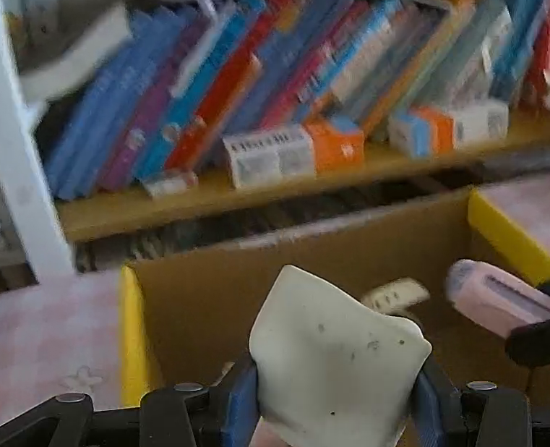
Query: Is the gap between the camera and the point at [386, 249] smaller than 500 mm?
a) No
b) Yes
Result: b) Yes
Query: Is the gap between the camera and the bookshelf at [308, 182] smaller than 400 mm?
a) No
b) Yes
Result: a) No
Query: Is the gap between the camera and the open cardboard box at [208, 304] smaller than 200 mm?
a) Yes
b) No
Result: b) No
Query: Is the gap between the camera and the point at [319, 325] smaller than 60 mm?
a) No
b) Yes
Result: a) No
Query: Is the gap between the camera and the point at [33, 163] smaller than 230 mm?
a) Yes
b) No
Result: b) No
Query: Is the gap between the camera and the point at [154, 90] smaller than 300 mm?
a) No
b) Yes
Result: a) No
